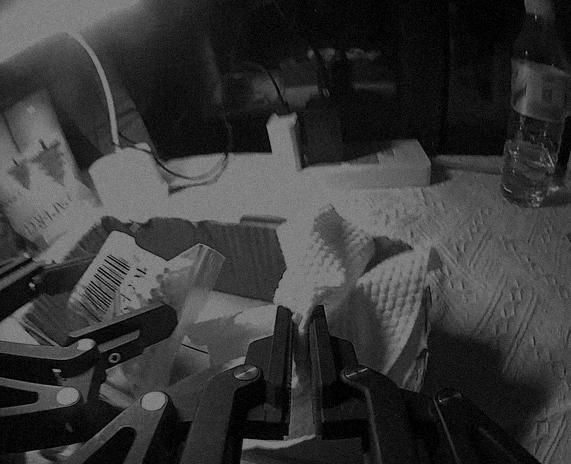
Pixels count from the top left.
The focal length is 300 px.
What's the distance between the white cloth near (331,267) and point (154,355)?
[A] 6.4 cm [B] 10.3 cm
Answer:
B
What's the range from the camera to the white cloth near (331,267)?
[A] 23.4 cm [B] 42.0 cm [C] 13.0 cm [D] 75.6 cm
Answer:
C
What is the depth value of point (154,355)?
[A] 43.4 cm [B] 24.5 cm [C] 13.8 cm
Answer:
C
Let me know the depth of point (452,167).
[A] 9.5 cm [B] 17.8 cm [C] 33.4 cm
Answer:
C
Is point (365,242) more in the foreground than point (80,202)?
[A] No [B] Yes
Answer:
B
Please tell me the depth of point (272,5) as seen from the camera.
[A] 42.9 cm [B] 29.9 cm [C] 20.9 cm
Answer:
B
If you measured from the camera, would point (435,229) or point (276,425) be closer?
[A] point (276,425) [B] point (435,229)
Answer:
A
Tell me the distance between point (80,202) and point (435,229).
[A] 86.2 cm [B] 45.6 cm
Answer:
B
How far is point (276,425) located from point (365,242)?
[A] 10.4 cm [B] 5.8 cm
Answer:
A
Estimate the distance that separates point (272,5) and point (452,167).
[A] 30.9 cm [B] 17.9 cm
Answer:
A
